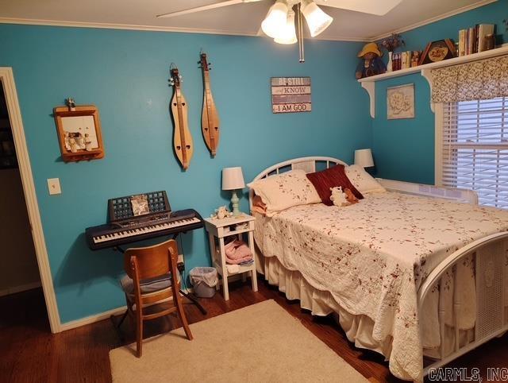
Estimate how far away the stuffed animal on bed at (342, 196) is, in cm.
311.3
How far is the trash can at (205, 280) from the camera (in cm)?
308.2
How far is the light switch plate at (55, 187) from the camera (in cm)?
264.8
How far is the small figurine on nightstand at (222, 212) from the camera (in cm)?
315.4
